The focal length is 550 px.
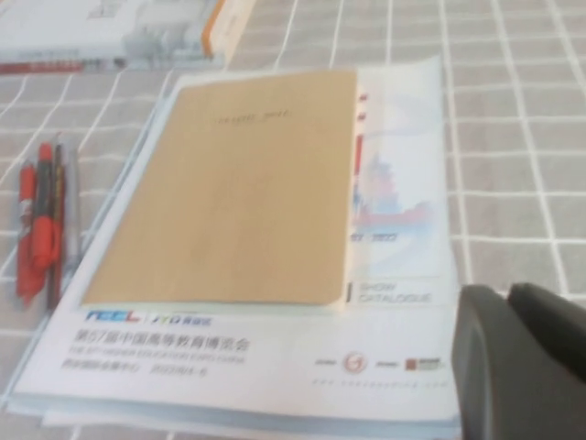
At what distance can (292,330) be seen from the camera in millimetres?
275

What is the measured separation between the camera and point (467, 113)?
1.351 feet

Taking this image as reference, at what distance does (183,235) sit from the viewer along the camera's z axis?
32.1 centimetres

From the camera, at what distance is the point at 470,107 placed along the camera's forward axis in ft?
1.364

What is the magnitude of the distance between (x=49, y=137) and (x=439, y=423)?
37.7 cm

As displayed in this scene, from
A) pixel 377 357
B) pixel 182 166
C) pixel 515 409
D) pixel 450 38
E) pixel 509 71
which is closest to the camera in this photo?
pixel 515 409

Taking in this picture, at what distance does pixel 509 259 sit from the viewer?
31.2 centimetres

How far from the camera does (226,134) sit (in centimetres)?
38.3

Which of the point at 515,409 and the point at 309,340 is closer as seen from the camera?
the point at 515,409

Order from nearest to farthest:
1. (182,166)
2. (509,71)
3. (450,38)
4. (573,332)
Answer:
(573,332) < (182,166) < (509,71) < (450,38)

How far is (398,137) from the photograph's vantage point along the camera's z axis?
37.2 cm

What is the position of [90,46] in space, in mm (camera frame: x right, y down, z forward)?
(-177, -163, 506)

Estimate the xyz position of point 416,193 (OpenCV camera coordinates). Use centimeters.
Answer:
(7.8, -1.9, 33.2)

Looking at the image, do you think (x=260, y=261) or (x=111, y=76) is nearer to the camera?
(x=260, y=261)

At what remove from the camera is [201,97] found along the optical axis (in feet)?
1.384

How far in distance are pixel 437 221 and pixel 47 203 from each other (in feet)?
0.857

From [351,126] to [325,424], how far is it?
0.655 feet

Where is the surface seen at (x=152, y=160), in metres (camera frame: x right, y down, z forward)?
(-0.091, -0.045, 0.378)

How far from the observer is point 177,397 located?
0.258 m

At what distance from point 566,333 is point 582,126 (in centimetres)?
34.4

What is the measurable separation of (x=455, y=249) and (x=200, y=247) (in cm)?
14.7

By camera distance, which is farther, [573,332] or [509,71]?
[509,71]

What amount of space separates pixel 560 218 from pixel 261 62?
291mm
